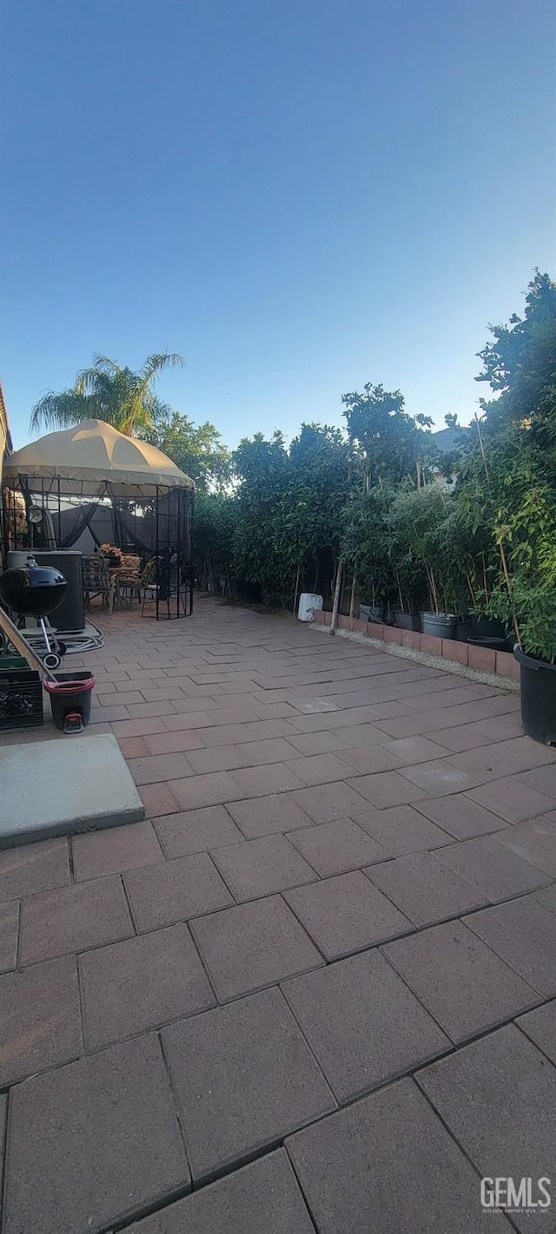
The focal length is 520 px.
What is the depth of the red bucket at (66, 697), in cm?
283.6
